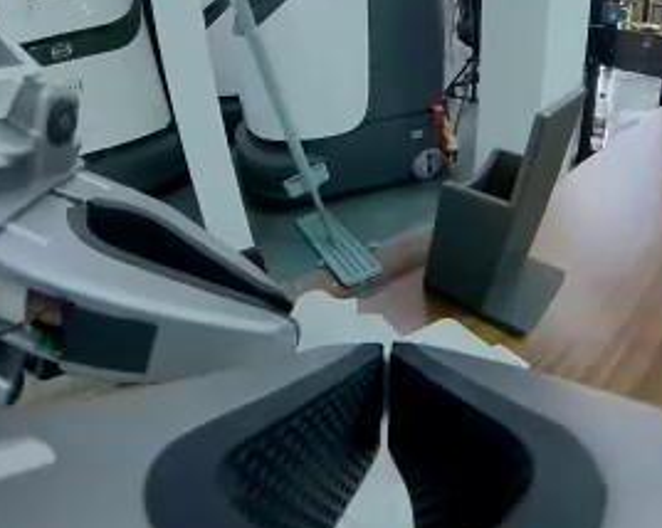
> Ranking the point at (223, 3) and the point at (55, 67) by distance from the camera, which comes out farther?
point at (223, 3)
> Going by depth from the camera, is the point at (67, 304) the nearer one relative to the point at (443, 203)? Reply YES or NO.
YES.
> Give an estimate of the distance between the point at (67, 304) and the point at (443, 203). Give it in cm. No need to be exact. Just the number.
21
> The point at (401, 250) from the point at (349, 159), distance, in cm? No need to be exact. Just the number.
36
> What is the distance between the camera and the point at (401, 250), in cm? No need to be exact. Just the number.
100
